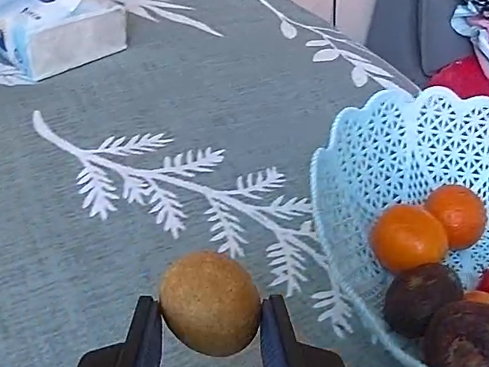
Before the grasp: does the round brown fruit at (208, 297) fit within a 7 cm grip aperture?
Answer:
Yes
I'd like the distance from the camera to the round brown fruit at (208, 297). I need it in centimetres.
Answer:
11.8
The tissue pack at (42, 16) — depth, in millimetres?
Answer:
328
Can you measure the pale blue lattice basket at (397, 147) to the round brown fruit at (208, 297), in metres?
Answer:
0.208
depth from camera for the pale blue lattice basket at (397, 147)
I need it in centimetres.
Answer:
28.3
